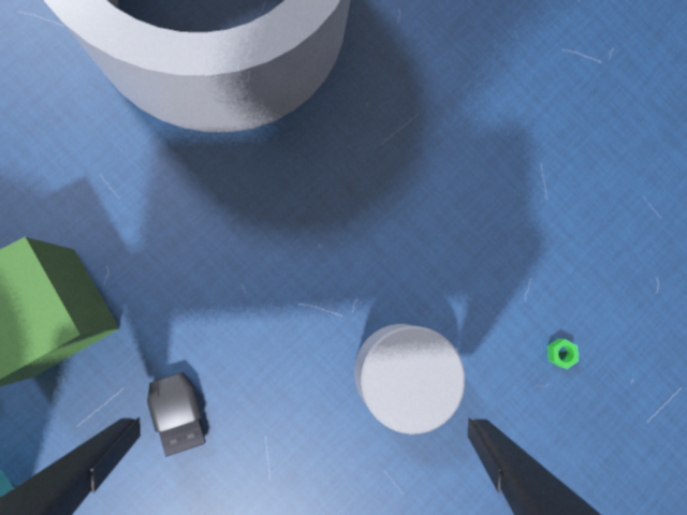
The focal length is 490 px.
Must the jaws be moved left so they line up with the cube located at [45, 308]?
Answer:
yes
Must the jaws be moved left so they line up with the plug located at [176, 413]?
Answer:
yes
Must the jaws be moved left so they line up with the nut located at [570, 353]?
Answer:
no
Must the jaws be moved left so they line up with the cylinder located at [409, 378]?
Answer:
no
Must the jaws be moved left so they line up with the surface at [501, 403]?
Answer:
no
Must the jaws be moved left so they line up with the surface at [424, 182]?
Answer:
no
